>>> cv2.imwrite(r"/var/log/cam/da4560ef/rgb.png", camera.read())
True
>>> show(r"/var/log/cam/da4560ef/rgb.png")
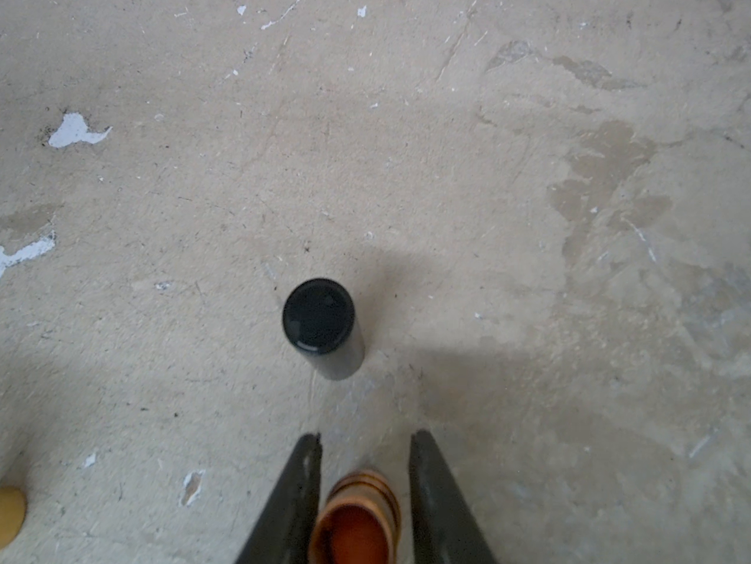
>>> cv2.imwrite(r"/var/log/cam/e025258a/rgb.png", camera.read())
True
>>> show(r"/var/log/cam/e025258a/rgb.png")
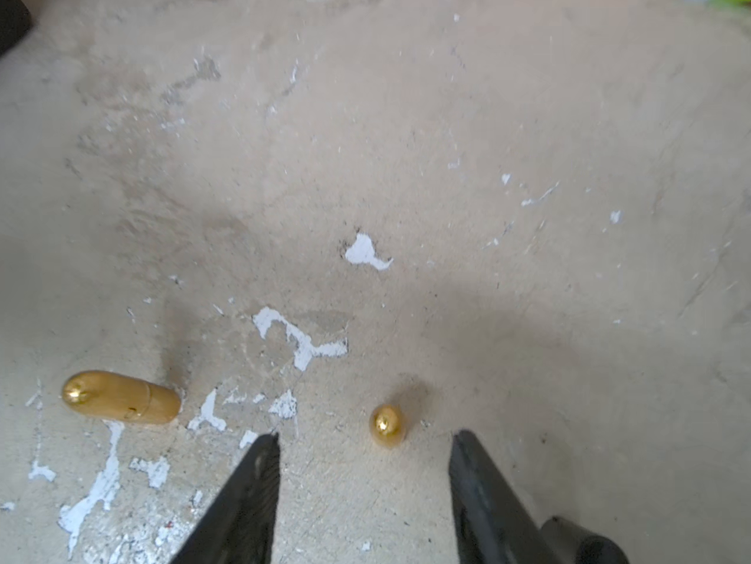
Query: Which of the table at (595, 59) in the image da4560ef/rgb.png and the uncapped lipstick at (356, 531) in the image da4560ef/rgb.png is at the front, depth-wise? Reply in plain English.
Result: I'd say the uncapped lipstick.
